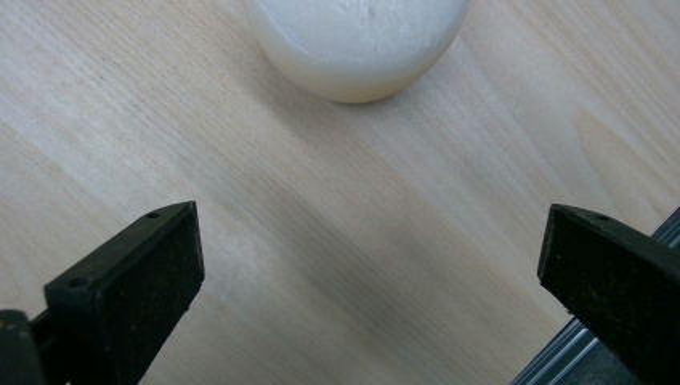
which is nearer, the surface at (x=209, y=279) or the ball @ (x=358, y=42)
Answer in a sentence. Comparing the surface at (x=209, y=279) with the ball @ (x=358, y=42), the nearer to the camera is the ball @ (x=358, y=42).
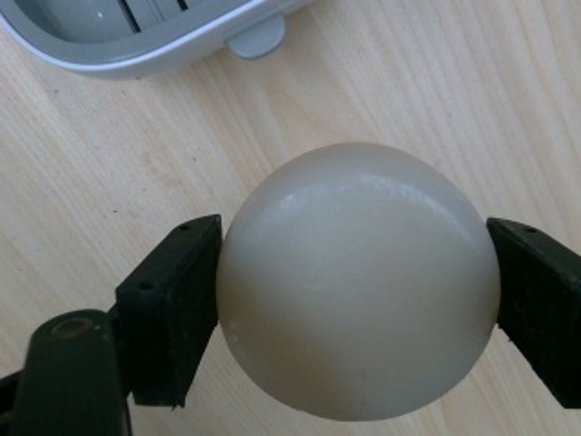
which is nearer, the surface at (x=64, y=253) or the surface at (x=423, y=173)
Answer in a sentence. Comparing the surface at (x=64, y=253) with the surface at (x=423, y=173), the nearer to the camera is the surface at (x=423, y=173).
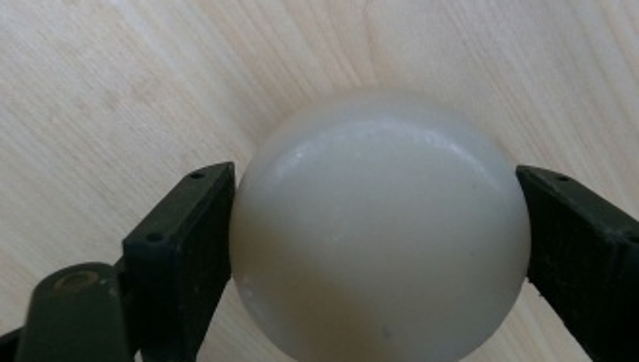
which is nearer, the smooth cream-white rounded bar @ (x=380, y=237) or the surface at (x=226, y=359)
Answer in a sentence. Comparing the smooth cream-white rounded bar @ (x=380, y=237) with the surface at (x=226, y=359), the nearer to the camera is the smooth cream-white rounded bar @ (x=380, y=237).
